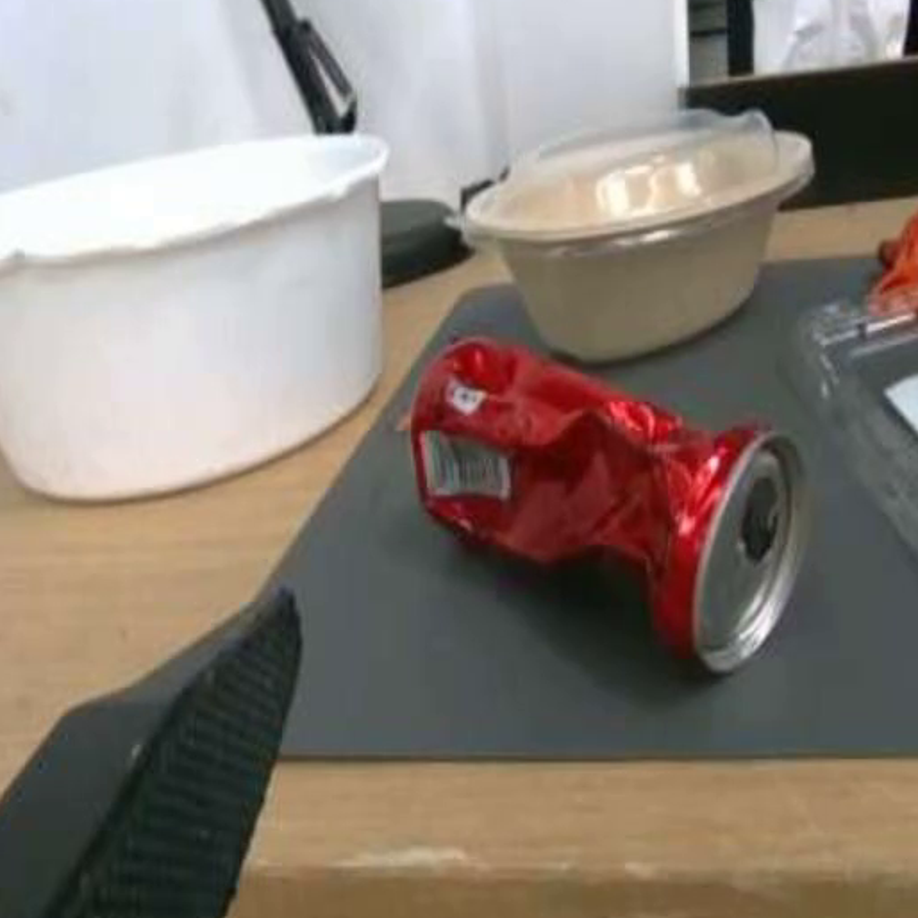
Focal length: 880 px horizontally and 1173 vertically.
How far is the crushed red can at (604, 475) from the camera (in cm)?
27.6
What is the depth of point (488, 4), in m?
0.737
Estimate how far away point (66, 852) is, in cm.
7.1
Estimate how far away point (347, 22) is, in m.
0.767
